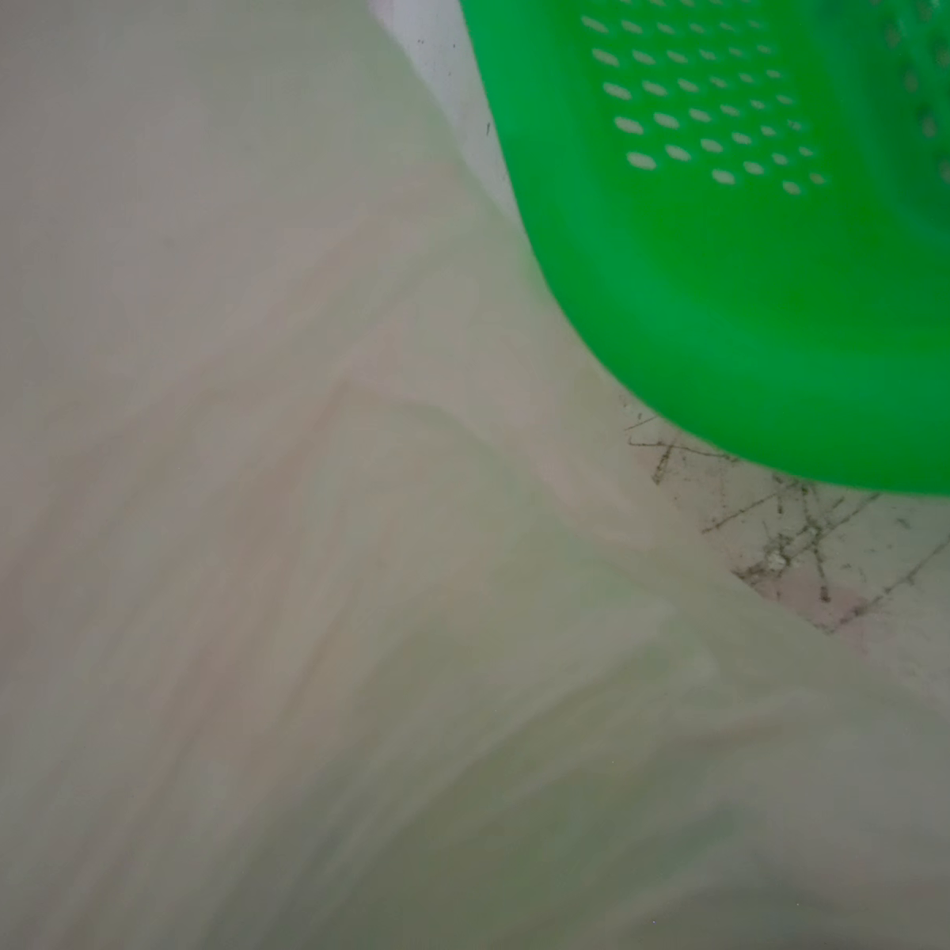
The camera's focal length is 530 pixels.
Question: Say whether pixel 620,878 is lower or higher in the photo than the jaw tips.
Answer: Lower

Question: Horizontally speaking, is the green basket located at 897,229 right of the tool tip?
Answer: Yep

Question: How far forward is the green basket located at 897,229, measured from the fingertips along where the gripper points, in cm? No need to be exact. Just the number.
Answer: 8

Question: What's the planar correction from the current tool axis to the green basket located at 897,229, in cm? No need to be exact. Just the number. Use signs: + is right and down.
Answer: (9, -8)

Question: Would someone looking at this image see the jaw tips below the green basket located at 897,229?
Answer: Yep

